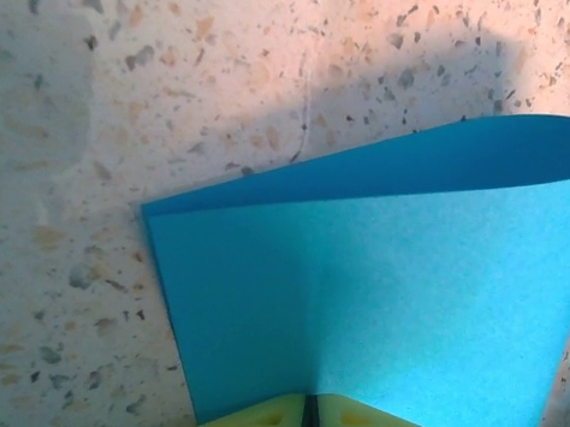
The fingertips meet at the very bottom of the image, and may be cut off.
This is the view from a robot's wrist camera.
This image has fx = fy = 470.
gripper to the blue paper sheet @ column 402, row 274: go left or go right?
My answer: right.

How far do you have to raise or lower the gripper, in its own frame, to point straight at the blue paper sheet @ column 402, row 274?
Shift 2.8 cm up.

